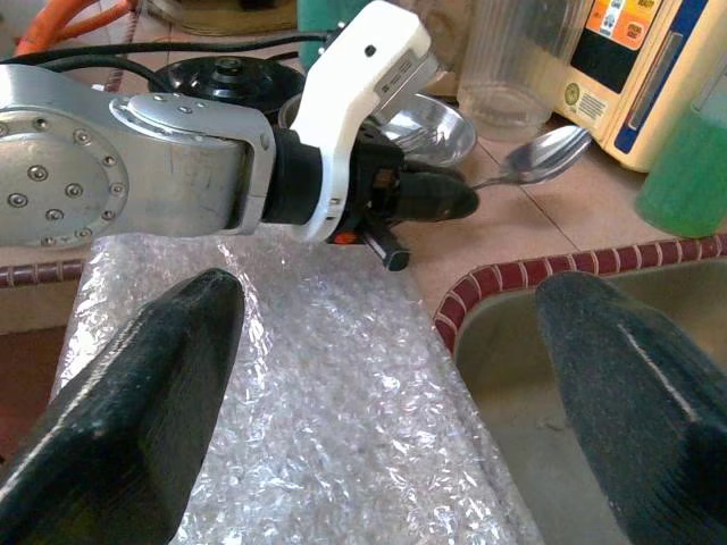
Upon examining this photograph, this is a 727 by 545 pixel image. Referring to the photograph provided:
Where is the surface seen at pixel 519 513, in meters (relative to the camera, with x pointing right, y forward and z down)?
(0.059, 0.168, 0.091)

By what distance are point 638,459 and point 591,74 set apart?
16.32 inches

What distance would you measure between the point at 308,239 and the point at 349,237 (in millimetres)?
23

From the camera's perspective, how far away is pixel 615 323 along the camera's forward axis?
7.3cm

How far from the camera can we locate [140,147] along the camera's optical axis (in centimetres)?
16.9

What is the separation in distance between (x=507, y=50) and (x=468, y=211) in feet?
0.689

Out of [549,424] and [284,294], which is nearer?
[284,294]

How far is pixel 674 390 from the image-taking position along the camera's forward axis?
0.199 ft

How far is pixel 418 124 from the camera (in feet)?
1.329

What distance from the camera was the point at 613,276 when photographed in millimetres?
324

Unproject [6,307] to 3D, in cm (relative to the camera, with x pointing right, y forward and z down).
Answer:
(-32.4, 41.5, 3.6)

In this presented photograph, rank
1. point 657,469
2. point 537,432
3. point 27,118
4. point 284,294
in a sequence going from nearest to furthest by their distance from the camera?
point 657,469
point 27,118
point 284,294
point 537,432

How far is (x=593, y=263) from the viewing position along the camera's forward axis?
0.316m

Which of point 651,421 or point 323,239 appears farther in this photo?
point 323,239

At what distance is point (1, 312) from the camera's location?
41.7 centimetres

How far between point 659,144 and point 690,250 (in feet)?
0.275

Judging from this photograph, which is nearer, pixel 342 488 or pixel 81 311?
pixel 342 488

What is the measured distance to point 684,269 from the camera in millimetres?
341

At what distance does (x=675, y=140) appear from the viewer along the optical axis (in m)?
0.322

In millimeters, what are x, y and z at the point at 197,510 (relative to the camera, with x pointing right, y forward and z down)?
(-58, 162, 86)

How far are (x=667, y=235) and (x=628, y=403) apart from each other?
340mm

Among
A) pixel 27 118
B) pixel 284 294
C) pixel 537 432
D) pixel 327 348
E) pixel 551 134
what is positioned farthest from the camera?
pixel 537 432

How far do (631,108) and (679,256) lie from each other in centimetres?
12.3
